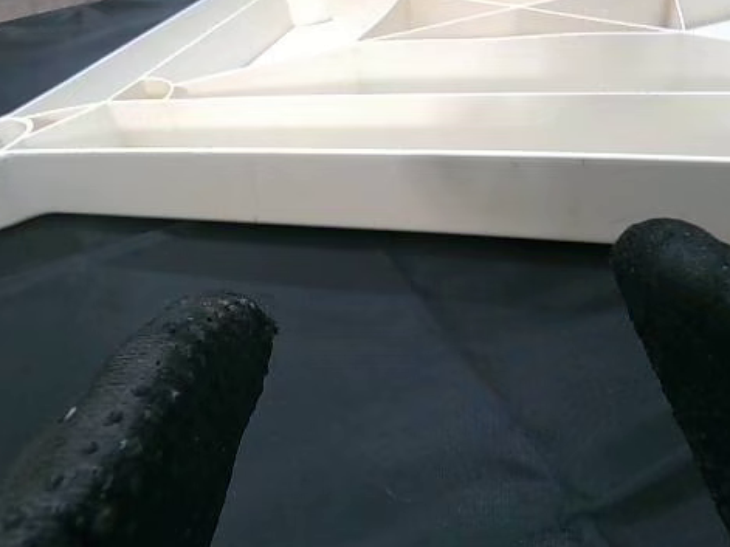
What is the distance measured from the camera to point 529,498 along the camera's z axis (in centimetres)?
14.8

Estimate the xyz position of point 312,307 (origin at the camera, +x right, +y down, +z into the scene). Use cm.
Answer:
(-1.8, 1.1, 21.4)

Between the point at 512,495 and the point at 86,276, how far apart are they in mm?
187

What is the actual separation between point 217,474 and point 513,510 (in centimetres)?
8.9

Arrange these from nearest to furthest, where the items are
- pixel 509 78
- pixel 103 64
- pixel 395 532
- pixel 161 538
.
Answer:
pixel 161 538
pixel 395 532
pixel 509 78
pixel 103 64

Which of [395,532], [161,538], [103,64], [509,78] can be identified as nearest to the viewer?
[161,538]

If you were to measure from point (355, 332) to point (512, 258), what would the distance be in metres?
0.060

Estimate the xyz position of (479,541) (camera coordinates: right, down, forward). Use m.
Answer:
(0.026, 0.061, 0.143)

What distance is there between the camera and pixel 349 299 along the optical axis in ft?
0.700

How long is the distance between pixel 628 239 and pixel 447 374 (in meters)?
0.095

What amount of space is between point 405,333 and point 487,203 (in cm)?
4.9

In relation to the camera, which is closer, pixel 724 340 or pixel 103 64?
pixel 724 340

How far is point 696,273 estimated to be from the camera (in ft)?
0.252

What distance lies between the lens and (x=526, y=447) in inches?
6.26

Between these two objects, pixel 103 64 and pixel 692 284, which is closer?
pixel 692 284

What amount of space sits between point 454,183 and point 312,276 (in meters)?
0.062

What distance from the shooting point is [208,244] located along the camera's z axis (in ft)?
0.836

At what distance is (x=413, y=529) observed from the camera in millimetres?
149

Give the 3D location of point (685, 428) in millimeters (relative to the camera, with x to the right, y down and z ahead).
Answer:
(44, 21, 83)

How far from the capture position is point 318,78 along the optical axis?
0.932 feet

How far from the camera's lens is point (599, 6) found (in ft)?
0.987

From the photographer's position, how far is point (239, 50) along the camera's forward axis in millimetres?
409

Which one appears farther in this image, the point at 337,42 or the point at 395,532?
the point at 337,42
